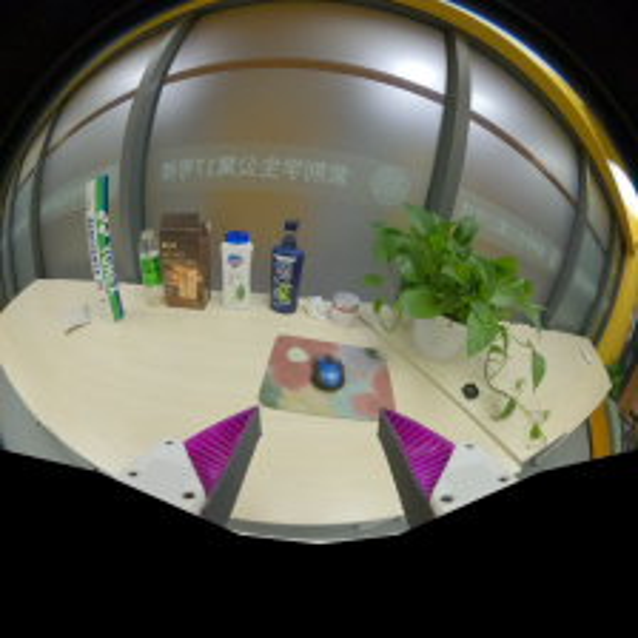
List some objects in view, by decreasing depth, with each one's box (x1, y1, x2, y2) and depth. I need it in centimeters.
- small white packet: [305, 296, 328, 319], 66.4 cm
- small round jar: [328, 291, 359, 328], 62.1 cm
- dark blue pump bottle: [271, 219, 305, 313], 57.1 cm
- white bottle: [219, 231, 253, 310], 54.3 cm
- white bottle: [140, 228, 165, 305], 50.6 cm
- brown box: [160, 214, 211, 310], 50.2 cm
- small black round object: [461, 385, 478, 399], 48.5 cm
- green potted plant: [373, 205, 550, 441], 47.8 cm
- colorful mouse pad: [259, 336, 396, 422], 45.3 cm
- blue computer mouse: [310, 356, 345, 390], 45.0 cm

